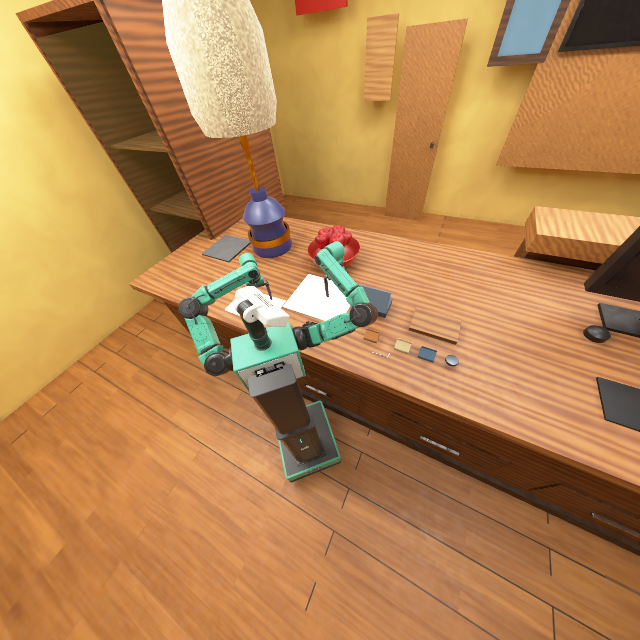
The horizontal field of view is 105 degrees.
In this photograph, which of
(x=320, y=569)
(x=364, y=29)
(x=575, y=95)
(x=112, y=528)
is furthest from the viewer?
(x=364, y=29)

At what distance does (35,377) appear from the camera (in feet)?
8.069

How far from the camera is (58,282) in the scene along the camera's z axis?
240.3 cm

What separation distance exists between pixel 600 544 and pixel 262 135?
4.094m

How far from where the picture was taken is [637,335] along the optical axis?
49.86 inches

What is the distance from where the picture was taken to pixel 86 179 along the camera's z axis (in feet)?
7.757

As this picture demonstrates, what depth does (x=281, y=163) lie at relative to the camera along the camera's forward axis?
4.683 m

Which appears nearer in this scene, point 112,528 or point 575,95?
point 112,528

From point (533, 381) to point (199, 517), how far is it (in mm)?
2258

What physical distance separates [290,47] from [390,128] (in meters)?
1.777

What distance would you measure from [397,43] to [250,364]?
4.209 m

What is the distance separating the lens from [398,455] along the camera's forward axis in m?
1.850

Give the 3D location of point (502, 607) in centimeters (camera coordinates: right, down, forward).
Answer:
(101.0, 159.1, 133.5)

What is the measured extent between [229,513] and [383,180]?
4.730 metres

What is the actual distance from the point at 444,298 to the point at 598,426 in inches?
34.97

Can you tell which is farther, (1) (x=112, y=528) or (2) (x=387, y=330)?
(1) (x=112, y=528)

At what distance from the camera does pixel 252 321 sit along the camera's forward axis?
79.5 centimetres

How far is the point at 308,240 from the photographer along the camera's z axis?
2.163 m

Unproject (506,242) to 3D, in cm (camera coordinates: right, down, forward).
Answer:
(263.8, -109.6, 341.3)

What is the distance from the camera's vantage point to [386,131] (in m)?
3.572

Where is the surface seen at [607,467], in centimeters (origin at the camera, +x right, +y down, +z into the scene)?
(111.4, 57.2, 93.5)

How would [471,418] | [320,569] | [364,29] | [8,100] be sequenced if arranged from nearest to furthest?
[471,418] → [320,569] → [8,100] → [364,29]

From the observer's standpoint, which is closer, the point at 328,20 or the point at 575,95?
the point at 575,95
